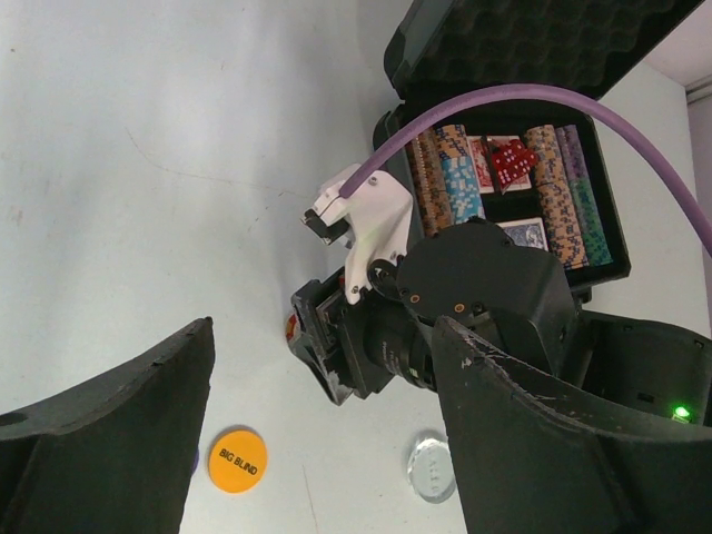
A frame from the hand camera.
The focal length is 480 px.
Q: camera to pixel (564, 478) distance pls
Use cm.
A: 6.8 cm
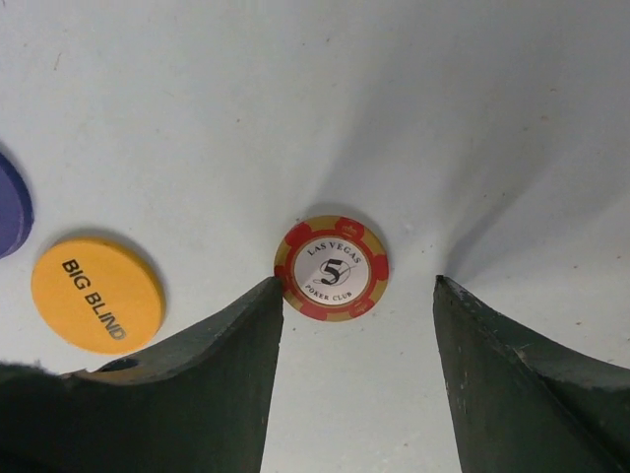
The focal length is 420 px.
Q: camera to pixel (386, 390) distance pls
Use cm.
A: 16.7 cm
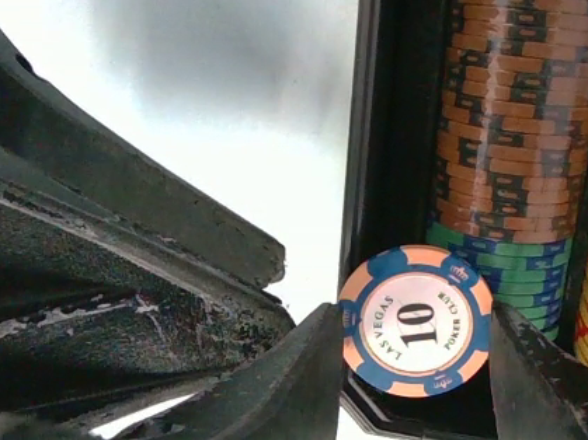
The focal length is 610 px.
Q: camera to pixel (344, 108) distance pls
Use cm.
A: 19.4 cm
